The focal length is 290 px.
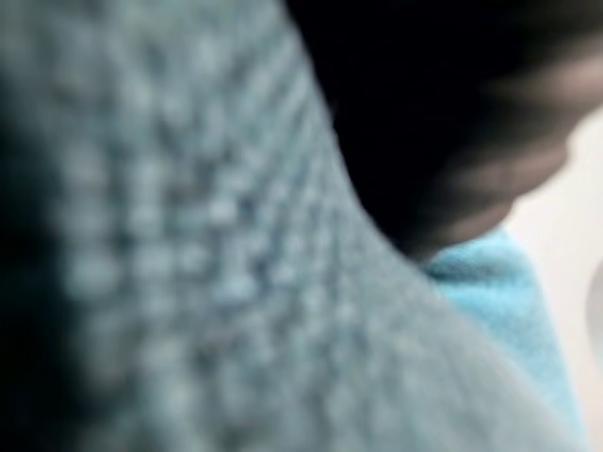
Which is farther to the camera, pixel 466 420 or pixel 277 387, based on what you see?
pixel 466 420

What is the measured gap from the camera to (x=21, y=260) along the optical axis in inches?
1.73

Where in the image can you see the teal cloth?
[188, 282]

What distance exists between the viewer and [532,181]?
9.1 cm

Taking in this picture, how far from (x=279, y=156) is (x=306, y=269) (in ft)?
0.081

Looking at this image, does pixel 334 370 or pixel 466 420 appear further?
pixel 466 420

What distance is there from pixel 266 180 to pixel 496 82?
0.064m

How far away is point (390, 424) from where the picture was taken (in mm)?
55

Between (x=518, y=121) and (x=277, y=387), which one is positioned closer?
(x=277, y=387)

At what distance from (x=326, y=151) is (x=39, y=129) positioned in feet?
0.149

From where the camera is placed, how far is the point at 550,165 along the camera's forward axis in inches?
3.50

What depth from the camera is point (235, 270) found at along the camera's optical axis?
3.9cm

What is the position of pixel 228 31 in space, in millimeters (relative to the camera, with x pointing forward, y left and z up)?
(38, 10, 27)

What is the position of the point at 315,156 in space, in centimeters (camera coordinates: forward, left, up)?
(5.4, -0.1, 1.6)

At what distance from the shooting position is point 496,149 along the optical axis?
84 mm

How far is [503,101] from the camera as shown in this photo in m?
0.076

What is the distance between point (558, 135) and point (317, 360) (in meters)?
0.096

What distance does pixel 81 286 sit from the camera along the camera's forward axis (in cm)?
3.4
